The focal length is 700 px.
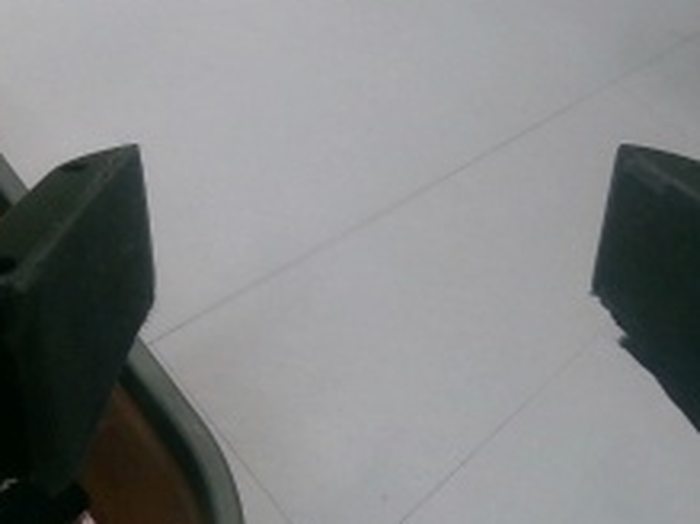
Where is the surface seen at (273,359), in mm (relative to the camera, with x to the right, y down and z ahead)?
(-26, 32, 229)

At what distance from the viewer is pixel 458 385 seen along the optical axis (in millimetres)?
242

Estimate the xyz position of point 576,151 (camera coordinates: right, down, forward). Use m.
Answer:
(0.111, -0.054, 0.343)

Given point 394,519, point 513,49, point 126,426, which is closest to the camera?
point 126,426

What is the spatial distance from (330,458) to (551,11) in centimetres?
32.5

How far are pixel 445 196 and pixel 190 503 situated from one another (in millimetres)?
204

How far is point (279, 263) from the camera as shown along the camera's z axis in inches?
10.01

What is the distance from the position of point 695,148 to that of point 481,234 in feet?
0.524

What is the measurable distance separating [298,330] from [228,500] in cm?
13.0

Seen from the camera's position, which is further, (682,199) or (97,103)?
(97,103)

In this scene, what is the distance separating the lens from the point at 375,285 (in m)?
0.260

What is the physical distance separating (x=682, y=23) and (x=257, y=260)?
36.1cm

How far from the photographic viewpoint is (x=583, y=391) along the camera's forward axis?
0.254 meters

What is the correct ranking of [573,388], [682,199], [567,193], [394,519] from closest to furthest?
1. [682,199]
2. [394,519]
3. [573,388]
4. [567,193]

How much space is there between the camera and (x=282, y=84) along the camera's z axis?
317 mm

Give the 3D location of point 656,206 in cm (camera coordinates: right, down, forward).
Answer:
(4.2, -0.8, 9.7)

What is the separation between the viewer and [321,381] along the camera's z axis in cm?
22.9

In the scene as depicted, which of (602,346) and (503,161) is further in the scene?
(503,161)

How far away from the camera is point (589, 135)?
355 mm

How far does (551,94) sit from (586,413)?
0.188m

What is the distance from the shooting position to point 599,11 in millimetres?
439

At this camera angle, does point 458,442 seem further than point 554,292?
No

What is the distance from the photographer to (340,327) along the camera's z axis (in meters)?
0.244
